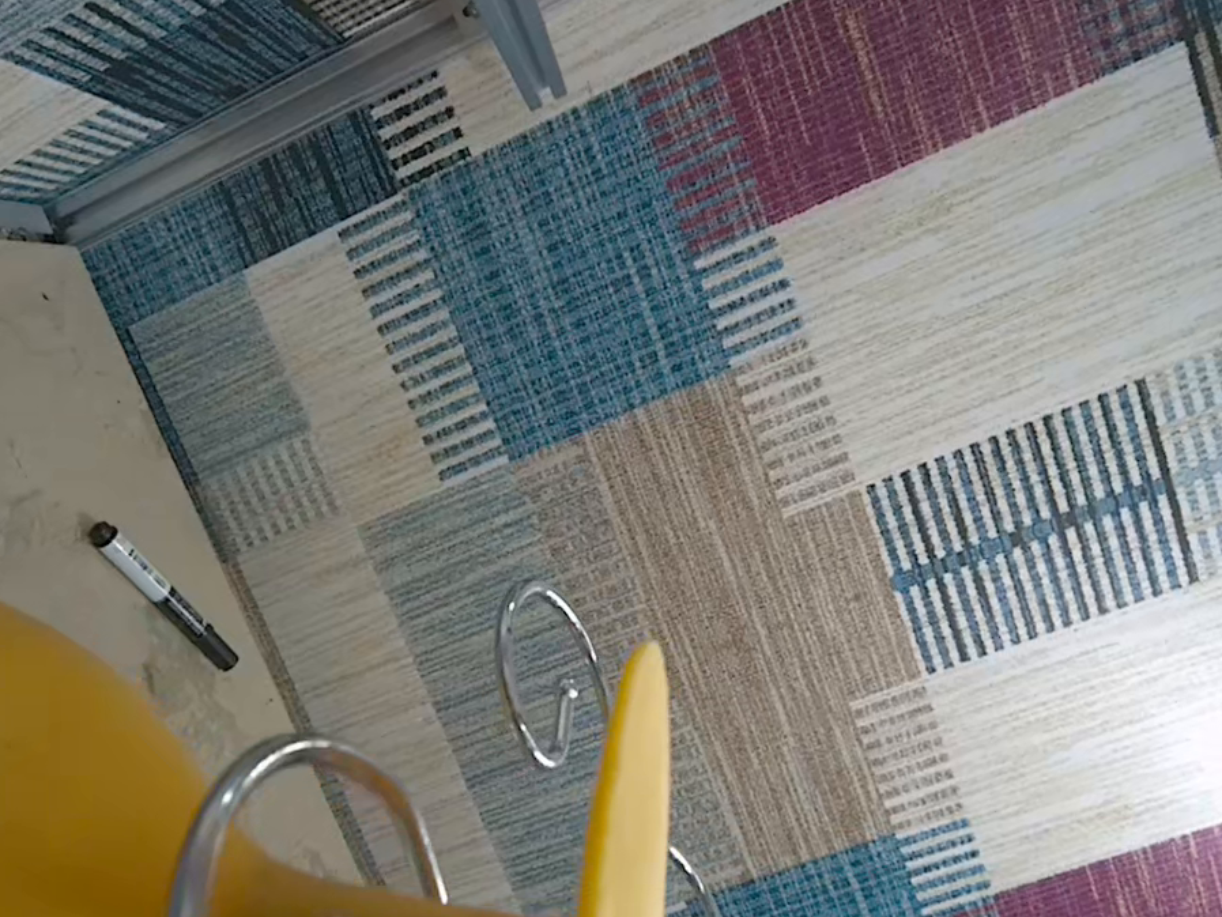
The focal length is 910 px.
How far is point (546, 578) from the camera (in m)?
0.77
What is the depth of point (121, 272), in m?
0.74
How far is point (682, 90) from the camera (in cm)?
67.5
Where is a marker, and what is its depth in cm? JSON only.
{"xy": [112, 543], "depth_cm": 59.2}
